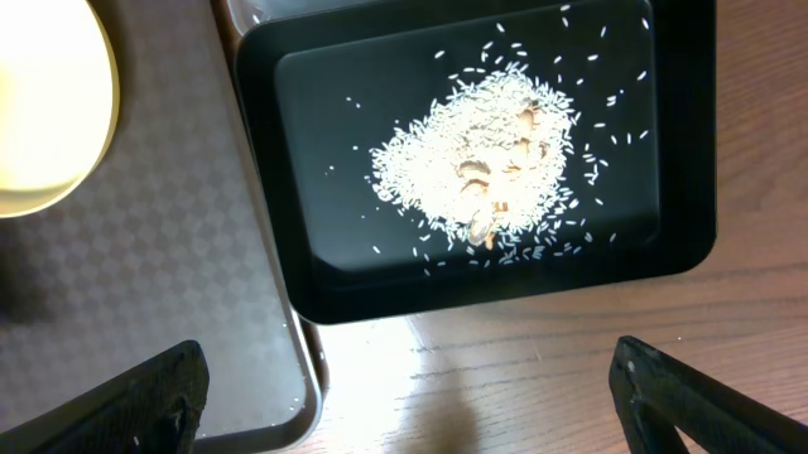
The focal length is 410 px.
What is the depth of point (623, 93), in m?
0.272
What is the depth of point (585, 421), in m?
0.330
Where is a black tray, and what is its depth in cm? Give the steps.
Location: (351, 52)
Edges: (261, 176), (715, 110)
Size in pixels = √((715 − 261)² + (176 − 110)²) = 459 px
Actual size ≈ 28.1 cm
Distance from the camera = focal length × actual size ÷ size in pixels = 410 × 28.1 ÷ 459 = 25.1 cm
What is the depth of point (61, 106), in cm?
27.8
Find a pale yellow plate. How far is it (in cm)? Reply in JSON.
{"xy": [59, 88], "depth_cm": 27.5}
